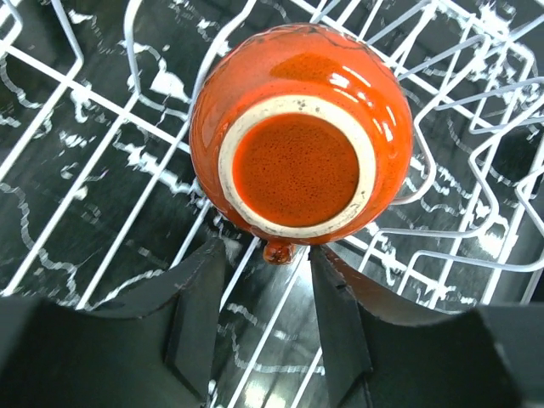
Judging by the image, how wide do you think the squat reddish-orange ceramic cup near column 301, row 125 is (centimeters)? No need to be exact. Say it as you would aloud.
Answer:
seven centimetres
